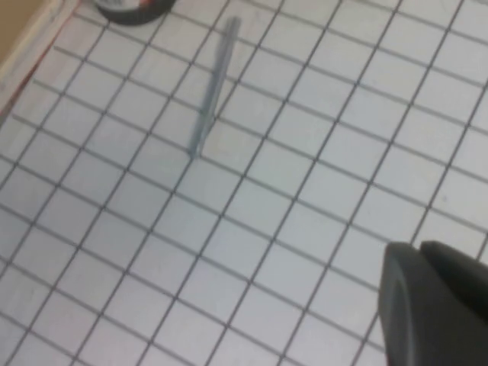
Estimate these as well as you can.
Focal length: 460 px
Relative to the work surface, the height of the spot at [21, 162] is 0 inches.
